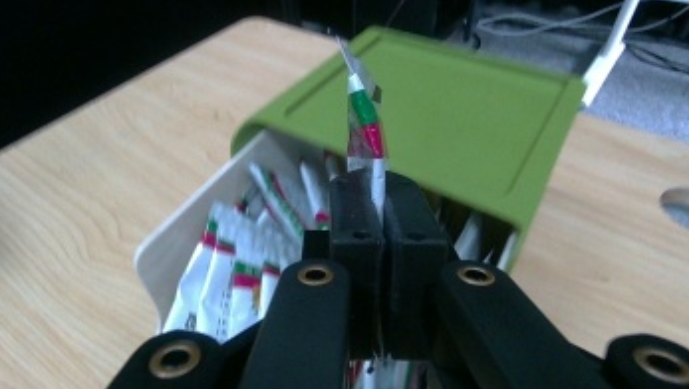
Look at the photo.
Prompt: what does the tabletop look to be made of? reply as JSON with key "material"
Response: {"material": "wood or wood laminate"}

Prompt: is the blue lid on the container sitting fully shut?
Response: The lid is green, and it's not shut

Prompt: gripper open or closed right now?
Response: closed, pinching a thin packet

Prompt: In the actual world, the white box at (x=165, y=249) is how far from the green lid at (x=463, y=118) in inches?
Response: 6.3

